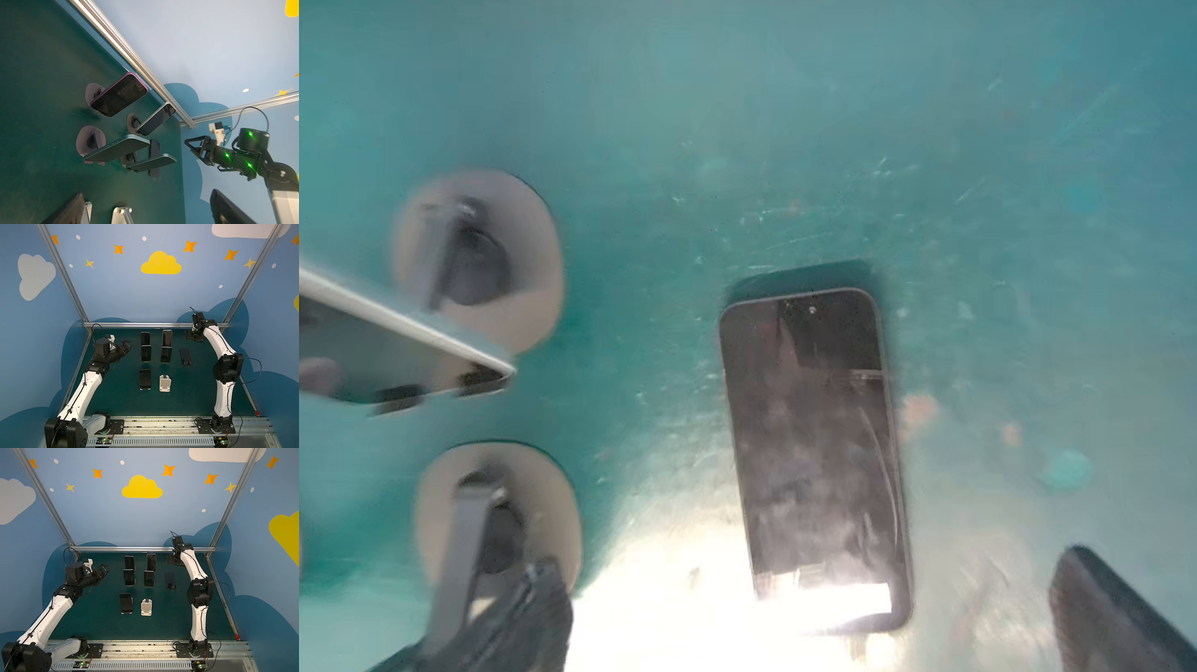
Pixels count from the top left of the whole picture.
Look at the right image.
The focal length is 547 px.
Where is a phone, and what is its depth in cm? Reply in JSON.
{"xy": [813, 447], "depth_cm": 24.3}
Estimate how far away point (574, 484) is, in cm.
26.0
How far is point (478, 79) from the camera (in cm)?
25.2
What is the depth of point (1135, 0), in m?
0.224
